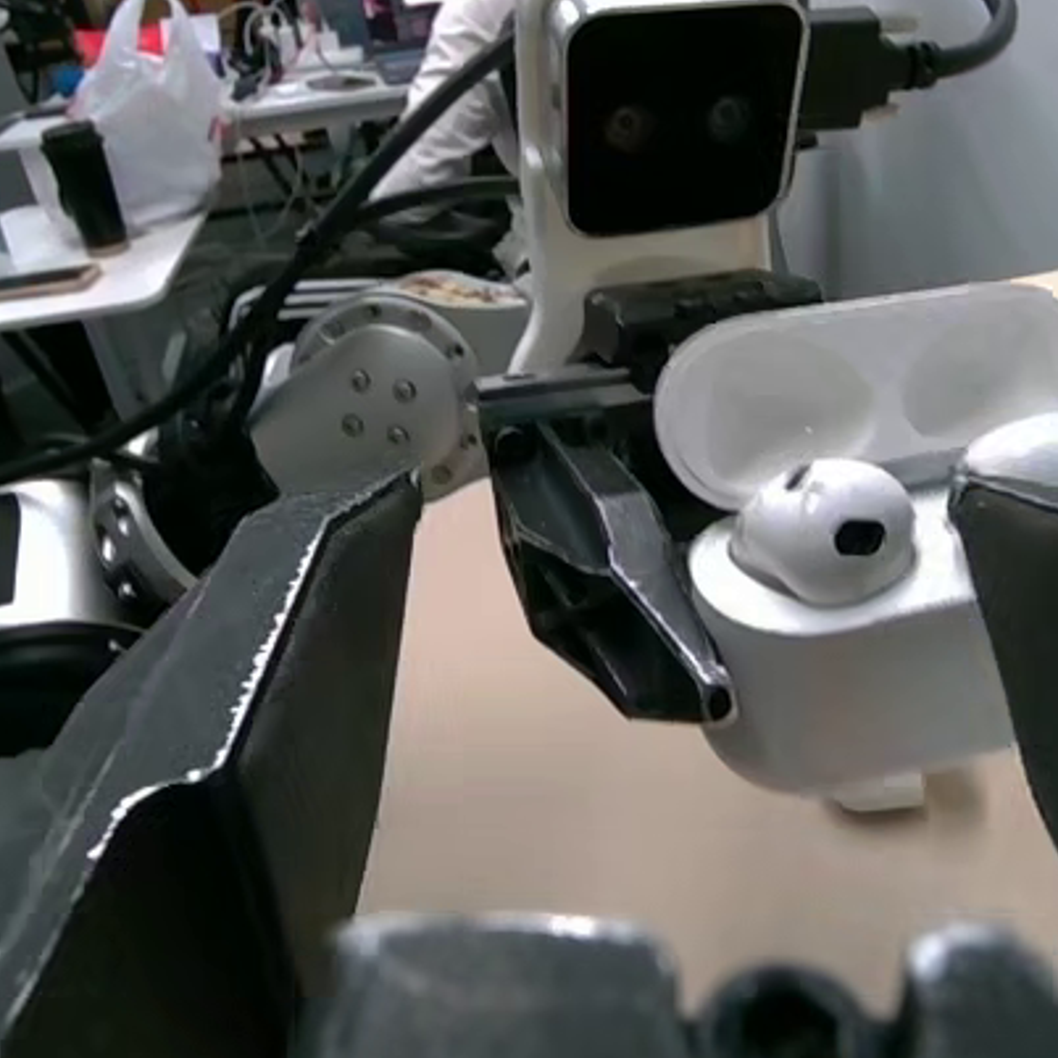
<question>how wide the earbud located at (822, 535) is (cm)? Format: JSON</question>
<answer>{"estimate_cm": 2.2}</answer>
